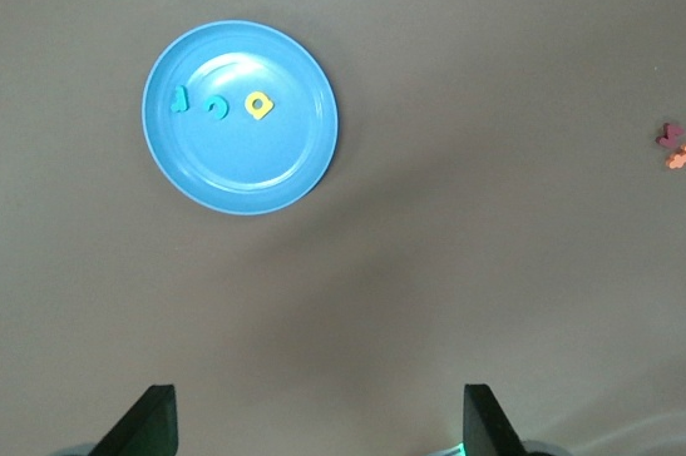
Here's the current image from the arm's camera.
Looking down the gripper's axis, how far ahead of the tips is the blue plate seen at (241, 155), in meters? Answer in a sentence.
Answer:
The axial distance from the jaws to the blue plate seen at (241, 155) is 0.369 meters.
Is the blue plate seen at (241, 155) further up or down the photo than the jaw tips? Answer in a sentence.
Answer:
In the photo, the blue plate seen at (241, 155) appears further up.
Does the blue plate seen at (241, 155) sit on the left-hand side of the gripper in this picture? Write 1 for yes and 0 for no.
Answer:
1
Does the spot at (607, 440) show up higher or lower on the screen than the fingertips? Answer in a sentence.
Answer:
The spot at (607, 440) is lower in the camera image.
